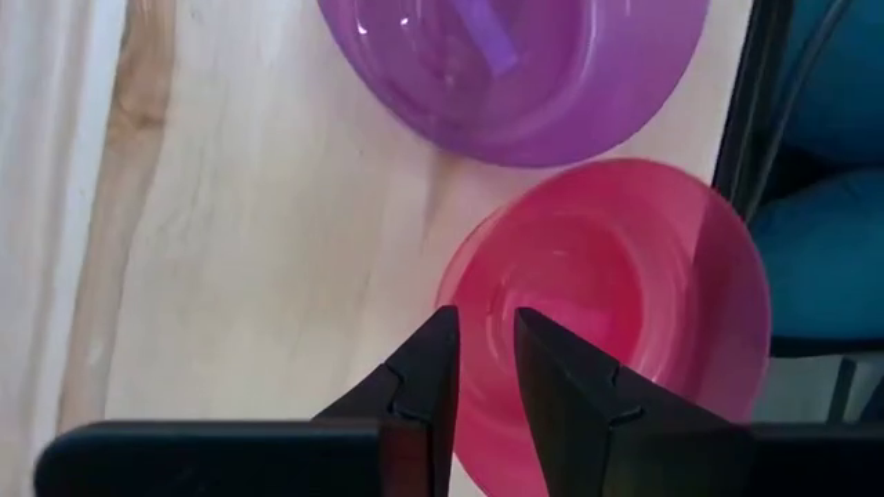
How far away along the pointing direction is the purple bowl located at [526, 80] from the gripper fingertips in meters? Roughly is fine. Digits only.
0.09

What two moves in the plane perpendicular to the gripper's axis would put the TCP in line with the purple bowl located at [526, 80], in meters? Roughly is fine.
right 0.02 and up 0.06

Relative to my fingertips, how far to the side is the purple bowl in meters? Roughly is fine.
right 0.02

